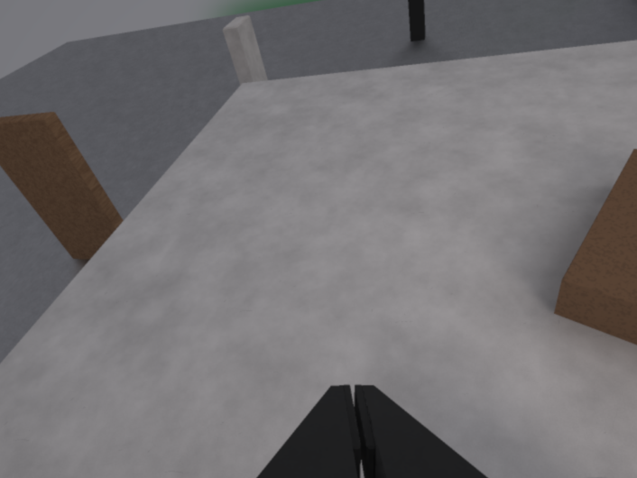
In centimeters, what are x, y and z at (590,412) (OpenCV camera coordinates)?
(20.4, 13.0, 32.7)

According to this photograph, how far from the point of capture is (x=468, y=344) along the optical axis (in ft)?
1.28

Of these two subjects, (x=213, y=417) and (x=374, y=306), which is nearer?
(x=213, y=417)

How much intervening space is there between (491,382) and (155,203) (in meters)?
0.55

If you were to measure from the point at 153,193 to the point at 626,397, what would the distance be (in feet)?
2.16

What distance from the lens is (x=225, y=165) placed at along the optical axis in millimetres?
734

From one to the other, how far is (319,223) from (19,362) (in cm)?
37.9

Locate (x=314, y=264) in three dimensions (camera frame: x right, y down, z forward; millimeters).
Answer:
(-5, 30, 508)

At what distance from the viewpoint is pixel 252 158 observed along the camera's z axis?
2.409 ft

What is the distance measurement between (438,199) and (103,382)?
432 mm

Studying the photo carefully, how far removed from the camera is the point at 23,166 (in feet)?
4.78

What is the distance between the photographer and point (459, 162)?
604 millimetres

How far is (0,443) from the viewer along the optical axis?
41.0 centimetres

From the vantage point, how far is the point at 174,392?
414mm

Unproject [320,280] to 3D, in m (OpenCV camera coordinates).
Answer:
(0.002, 0.046, 0.487)

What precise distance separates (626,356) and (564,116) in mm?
410

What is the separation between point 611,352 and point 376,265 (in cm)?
22.7

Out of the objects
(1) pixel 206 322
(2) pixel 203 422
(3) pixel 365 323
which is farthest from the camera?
(1) pixel 206 322

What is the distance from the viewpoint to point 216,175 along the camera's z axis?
2.345 feet

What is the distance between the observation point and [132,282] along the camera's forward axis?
0.55 metres

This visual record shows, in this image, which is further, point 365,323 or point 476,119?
point 476,119

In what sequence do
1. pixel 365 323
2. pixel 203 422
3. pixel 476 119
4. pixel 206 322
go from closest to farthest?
pixel 203 422 → pixel 365 323 → pixel 206 322 → pixel 476 119

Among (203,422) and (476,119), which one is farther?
(476,119)
